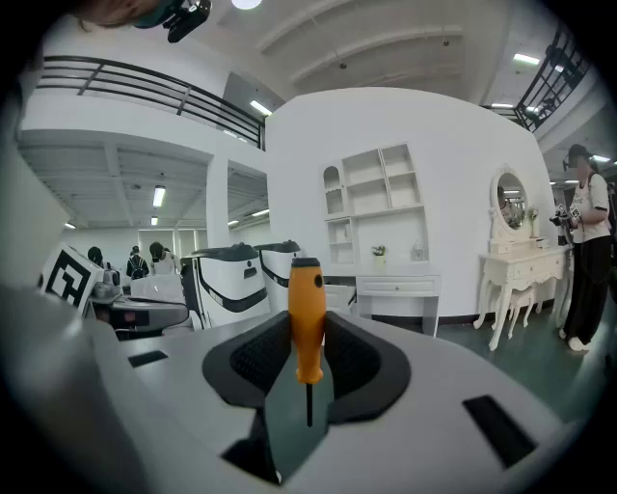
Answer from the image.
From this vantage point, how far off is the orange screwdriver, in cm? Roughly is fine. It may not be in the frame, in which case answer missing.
10
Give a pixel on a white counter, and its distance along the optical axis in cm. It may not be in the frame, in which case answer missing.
x=397, y=287, 90 cm
